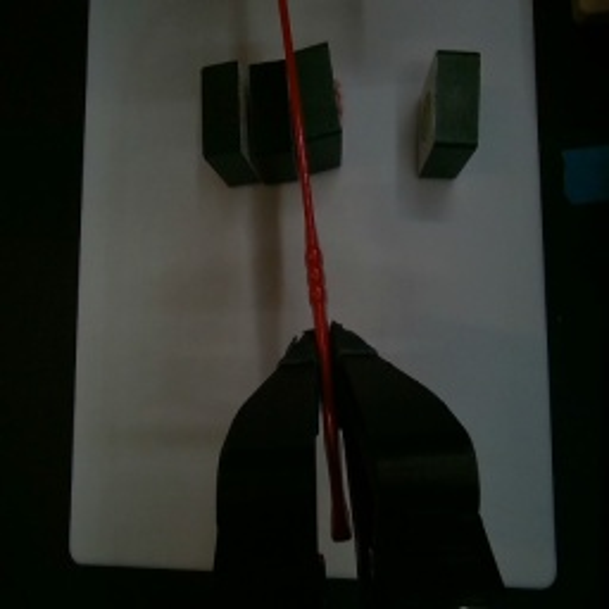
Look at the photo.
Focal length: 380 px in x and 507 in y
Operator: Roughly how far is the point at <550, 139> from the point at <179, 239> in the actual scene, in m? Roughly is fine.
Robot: Around 0.23 metres
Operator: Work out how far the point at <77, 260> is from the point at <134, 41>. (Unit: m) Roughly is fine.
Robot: Around 0.11 metres
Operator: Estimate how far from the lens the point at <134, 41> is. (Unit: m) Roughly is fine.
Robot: Around 0.25 metres
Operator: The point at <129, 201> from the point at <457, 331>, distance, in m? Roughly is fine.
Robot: Around 0.21 metres
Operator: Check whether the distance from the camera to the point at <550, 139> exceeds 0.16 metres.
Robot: Yep
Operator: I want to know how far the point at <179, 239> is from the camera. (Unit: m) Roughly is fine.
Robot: Around 0.23 metres
